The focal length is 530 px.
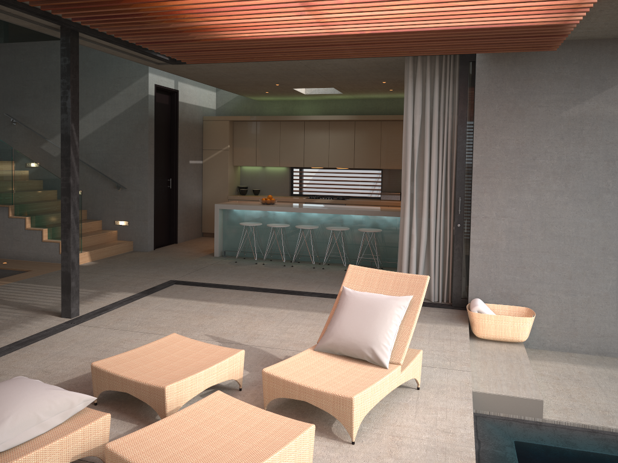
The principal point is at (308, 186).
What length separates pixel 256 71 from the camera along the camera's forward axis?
307 inches

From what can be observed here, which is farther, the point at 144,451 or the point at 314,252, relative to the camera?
the point at 314,252

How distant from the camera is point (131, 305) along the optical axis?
602 centimetres

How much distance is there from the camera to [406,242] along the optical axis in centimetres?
642

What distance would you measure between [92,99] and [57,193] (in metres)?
2.14

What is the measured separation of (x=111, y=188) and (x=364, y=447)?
7697mm

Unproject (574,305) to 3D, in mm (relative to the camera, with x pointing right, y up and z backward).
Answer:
(2782, -1245, -5594)

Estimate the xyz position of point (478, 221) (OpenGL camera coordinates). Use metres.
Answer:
(1.86, -0.38, -5.82)

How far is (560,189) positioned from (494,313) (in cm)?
150

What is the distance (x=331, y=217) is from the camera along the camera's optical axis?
8.67 m

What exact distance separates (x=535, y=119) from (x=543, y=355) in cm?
246

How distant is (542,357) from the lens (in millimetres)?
5461

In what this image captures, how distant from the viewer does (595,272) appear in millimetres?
5525

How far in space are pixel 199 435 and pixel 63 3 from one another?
10.2ft

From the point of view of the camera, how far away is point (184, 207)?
34.9 feet

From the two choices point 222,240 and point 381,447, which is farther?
point 222,240

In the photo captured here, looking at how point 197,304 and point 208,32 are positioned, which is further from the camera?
point 197,304

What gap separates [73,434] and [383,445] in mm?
1706

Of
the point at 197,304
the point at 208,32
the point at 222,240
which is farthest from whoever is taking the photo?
the point at 222,240

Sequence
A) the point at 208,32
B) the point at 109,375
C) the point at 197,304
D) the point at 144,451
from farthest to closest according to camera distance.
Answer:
1. the point at 197,304
2. the point at 208,32
3. the point at 109,375
4. the point at 144,451

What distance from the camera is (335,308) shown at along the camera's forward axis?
4.06m

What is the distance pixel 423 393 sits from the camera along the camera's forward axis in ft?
12.6

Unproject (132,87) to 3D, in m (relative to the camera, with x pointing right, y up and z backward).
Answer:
(-3.11, 1.76, -9.39)
